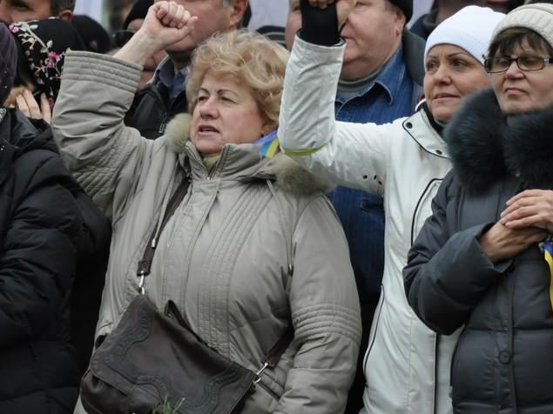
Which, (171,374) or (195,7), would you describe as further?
(195,7)

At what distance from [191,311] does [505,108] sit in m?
1.34

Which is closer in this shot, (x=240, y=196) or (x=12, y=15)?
(x=240, y=196)

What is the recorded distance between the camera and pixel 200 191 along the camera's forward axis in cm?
973

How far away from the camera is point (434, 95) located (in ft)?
30.9

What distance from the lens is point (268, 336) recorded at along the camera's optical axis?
9386mm

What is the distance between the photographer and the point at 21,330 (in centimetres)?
967

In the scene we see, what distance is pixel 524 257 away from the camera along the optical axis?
27.0ft

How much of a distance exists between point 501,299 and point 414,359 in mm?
707

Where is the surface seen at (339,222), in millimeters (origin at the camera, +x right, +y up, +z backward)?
(212, -51, -9751)

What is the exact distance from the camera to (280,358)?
936cm

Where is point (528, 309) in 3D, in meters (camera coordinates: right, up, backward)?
(0.71, -0.29, -8.11)

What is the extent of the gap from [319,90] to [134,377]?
1.07m

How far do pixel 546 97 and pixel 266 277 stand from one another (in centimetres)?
125

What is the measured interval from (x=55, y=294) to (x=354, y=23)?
1.55 metres

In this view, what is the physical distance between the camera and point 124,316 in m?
9.17

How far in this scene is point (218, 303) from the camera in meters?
9.26

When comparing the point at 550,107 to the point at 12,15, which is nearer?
the point at 550,107

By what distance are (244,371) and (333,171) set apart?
815 mm

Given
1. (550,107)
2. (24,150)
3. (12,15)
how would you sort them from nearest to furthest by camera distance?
(550,107) < (24,150) < (12,15)

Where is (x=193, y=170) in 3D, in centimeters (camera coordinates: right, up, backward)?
(-28, 12, -987)

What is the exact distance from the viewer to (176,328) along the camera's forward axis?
908cm

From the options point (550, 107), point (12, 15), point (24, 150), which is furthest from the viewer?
point (12, 15)
